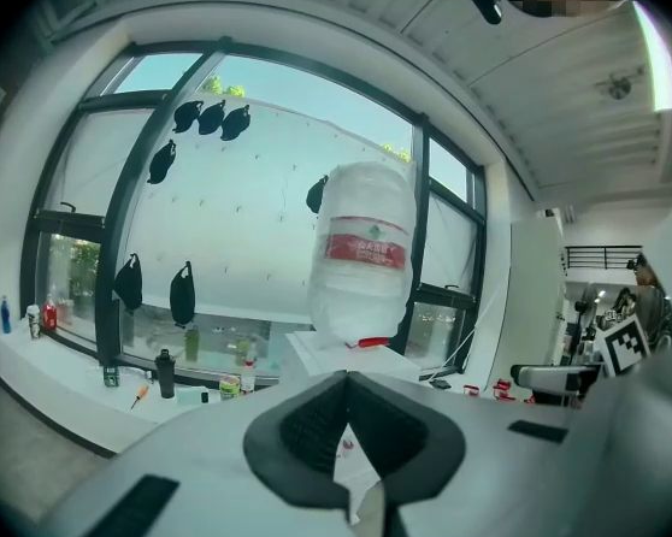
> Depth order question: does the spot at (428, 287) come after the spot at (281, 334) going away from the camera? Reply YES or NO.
YES
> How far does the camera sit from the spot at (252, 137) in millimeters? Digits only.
895
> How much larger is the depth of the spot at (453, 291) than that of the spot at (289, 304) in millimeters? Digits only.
371
